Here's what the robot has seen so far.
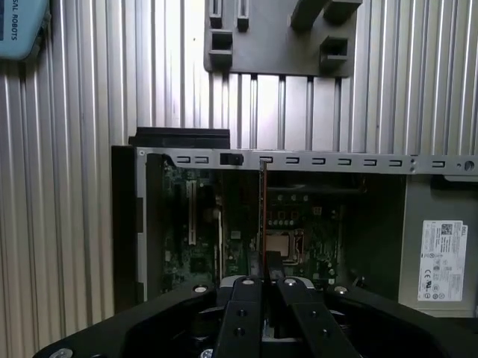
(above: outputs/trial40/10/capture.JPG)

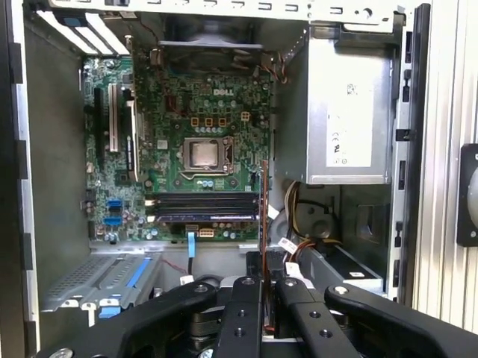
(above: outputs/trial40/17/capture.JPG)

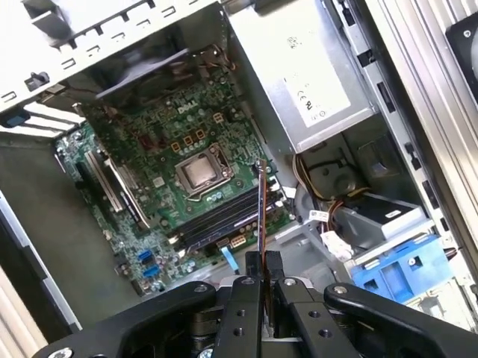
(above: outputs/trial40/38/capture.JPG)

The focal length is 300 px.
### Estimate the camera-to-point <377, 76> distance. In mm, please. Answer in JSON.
{"answer_mm": 242}

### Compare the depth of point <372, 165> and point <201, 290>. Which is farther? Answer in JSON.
{"answer": "point <372, 165>"}

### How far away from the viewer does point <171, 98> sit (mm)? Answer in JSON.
{"answer_mm": 389}

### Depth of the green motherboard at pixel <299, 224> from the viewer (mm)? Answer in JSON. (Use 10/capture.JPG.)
{"answer_mm": 413}

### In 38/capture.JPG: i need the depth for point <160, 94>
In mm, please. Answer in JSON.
{"answer_mm": 324}

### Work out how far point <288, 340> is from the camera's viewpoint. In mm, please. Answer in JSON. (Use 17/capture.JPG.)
{"answer_mm": 87}

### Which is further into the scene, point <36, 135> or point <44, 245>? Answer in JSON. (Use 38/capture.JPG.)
{"answer": "point <36, 135>"}

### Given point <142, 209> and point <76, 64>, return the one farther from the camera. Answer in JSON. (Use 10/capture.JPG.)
{"answer": "point <76, 64>"}

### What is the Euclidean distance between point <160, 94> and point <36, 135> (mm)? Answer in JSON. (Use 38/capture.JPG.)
{"answer_mm": 166}

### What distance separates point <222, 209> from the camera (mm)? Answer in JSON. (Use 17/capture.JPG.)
{"answer_mm": 402}

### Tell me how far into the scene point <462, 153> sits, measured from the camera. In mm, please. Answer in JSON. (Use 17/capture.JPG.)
{"answer_mm": 439}

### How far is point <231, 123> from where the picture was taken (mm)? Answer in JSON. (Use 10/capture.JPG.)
{"answer_mm": 412}

